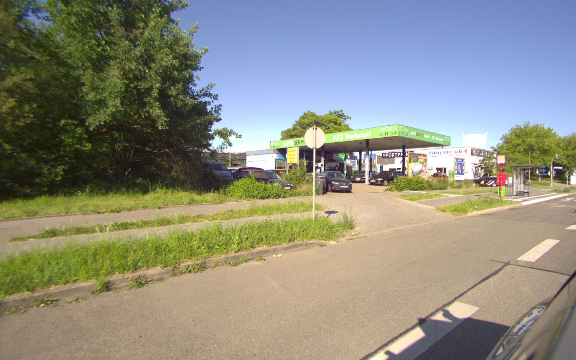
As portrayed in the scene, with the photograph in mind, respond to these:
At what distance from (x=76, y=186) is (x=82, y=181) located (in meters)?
0.72

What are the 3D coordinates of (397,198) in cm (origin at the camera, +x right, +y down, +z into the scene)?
(708, 132, 1856)

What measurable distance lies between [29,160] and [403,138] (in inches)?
1279

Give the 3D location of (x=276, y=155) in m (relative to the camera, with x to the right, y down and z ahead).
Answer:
(-1.06, -2.83, 42.44)

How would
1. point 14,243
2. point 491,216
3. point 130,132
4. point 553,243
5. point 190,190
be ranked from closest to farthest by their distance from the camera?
point 14,243 < point 553,243 < point 491,216 < point 190,190 < point 130,132

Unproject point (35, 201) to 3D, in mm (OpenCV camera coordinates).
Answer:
(-8215, 792, 9834)

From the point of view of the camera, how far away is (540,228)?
9179 millimetres

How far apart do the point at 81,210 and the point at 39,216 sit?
108cm

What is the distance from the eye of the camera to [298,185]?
813 inches

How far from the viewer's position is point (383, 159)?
34.8m

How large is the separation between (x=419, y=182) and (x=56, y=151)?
1053 inches

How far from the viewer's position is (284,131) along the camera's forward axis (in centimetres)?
5968

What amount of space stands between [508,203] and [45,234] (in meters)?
21.2

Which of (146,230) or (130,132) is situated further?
(130,132)

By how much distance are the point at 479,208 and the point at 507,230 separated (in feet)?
20.3

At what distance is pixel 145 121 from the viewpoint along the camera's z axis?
15.6m

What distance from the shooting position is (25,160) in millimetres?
10540

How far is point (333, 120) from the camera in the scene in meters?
61.3

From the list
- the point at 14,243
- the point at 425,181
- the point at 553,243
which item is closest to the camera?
the point at 14,243

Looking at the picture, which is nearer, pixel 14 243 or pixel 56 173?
pixel 14 243

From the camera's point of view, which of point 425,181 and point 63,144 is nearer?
point 63,144

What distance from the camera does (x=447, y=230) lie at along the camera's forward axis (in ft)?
29.0

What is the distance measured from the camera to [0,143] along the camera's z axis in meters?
9.80
